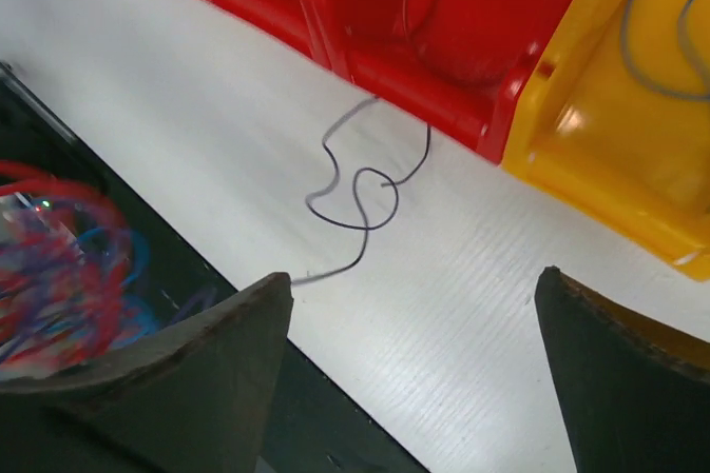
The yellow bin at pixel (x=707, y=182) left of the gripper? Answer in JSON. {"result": false}
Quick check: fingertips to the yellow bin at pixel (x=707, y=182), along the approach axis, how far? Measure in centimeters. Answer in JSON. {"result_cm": 8.9}
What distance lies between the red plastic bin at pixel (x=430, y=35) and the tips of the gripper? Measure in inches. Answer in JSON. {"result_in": 7.6}
